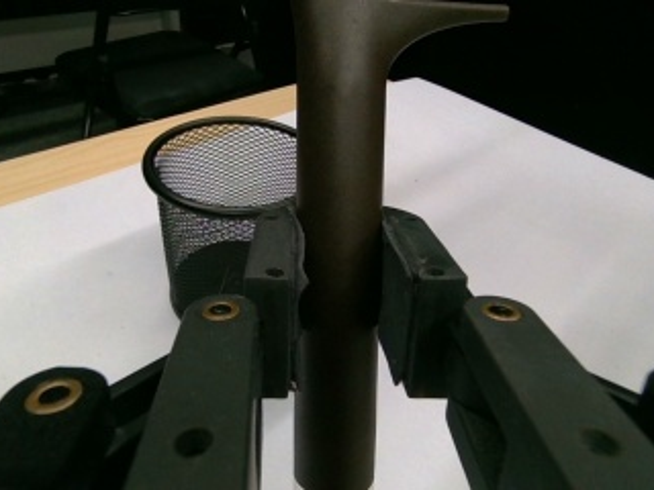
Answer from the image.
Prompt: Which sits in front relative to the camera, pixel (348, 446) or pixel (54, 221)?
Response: pixel (348, 446)

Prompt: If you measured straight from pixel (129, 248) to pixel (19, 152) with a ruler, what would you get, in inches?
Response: 59.0

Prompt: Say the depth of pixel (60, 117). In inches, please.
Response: 64.9

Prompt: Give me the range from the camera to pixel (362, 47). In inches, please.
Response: 3.2

